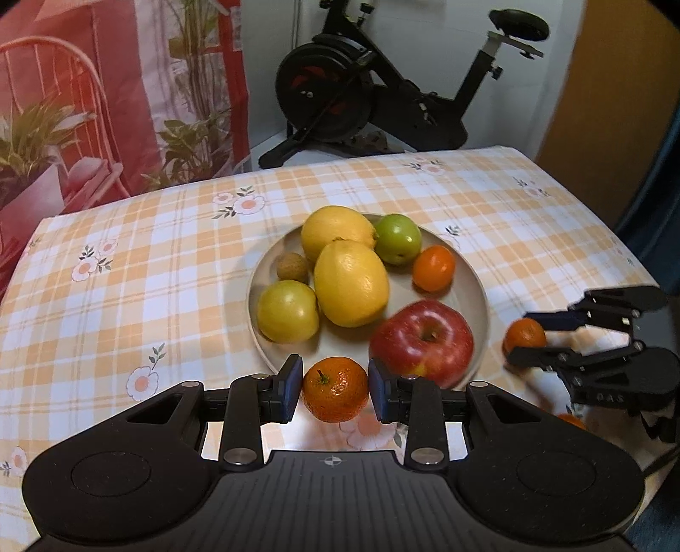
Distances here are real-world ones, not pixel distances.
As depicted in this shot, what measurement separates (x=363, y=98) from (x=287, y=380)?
1.27 metres

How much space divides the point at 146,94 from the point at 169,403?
2.286ft

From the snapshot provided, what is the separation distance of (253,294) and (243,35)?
4.451 ft

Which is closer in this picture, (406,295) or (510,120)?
(406,295)

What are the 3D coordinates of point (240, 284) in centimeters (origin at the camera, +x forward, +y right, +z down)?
(27.9, -8.3, -0.3)

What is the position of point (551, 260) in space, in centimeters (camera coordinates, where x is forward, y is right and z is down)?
(32.0, 26.5, -3.3)

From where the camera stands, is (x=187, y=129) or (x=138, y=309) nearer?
(x=138, y=309)

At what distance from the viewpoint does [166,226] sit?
0.33 meters

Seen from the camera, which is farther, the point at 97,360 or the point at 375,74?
the point at 375,74

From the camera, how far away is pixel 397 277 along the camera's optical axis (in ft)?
0.94

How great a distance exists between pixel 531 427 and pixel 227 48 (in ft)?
3.16

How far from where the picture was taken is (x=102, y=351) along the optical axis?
223 mm

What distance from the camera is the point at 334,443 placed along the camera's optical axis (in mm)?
197

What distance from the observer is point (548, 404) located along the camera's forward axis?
211 millimetres

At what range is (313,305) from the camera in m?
0.22

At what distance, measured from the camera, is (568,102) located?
0.53m

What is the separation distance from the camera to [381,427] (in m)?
0.21
